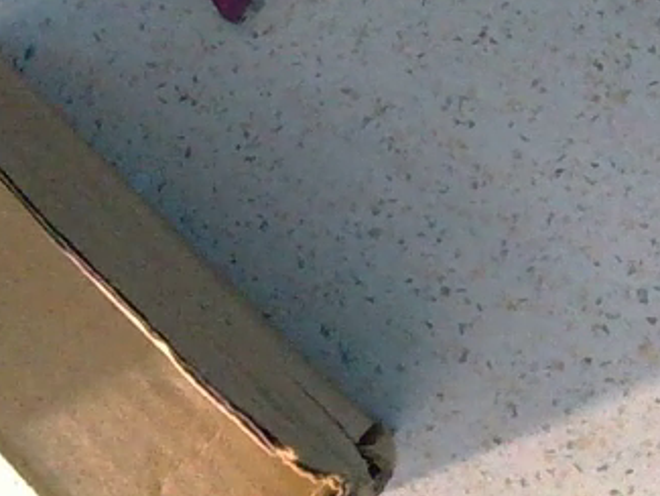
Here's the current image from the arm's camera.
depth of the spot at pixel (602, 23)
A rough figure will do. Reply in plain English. Around 24 cm.
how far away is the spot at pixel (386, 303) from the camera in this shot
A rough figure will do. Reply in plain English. Somewhere near 25 cm.
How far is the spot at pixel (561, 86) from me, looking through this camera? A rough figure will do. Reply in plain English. The spot at pixel (561, 86) sits about 24 cm away.
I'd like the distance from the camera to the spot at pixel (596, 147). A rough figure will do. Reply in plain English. Somewhere near 24 cm.
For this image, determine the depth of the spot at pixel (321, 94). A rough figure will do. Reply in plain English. About 26 cm from the camera.
